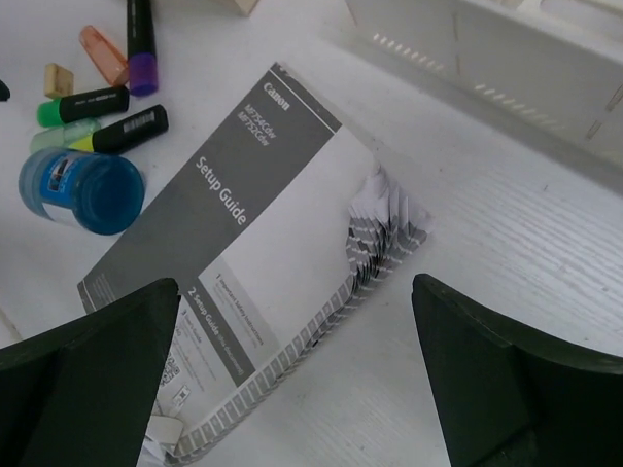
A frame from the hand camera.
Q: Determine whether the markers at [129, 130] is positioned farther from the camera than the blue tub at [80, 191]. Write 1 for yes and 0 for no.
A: 1
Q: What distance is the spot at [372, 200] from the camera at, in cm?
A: Close to 21.7 centimetres.
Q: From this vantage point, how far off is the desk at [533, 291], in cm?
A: 23.1 centimetres from the camera.
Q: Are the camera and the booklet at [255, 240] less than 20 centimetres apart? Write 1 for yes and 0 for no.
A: 0
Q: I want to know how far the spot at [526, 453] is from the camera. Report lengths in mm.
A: Close to 73 millimetres.
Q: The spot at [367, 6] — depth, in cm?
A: It's 25.0 centimetres away.
